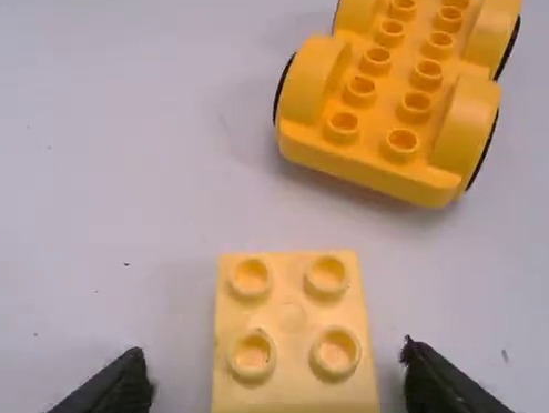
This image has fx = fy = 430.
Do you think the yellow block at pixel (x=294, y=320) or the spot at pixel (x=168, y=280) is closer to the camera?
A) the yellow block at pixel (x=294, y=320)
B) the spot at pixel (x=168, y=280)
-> A
